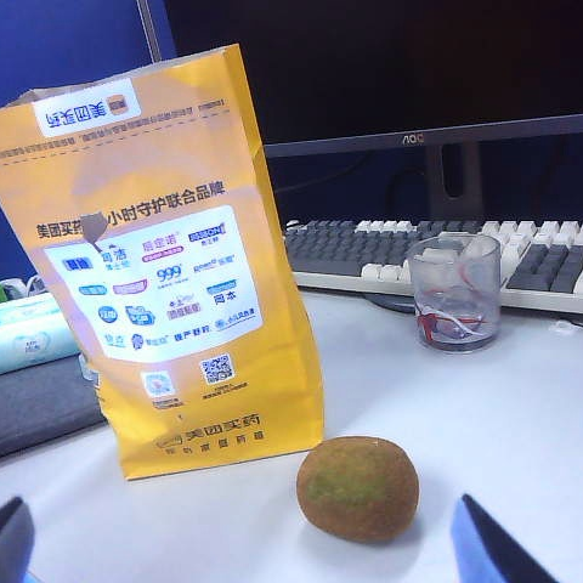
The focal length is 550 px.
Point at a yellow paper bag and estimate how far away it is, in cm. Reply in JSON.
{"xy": [126, 179], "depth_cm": 30.6}
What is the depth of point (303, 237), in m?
0.76
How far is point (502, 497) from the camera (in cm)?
34.1
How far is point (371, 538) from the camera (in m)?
0.31
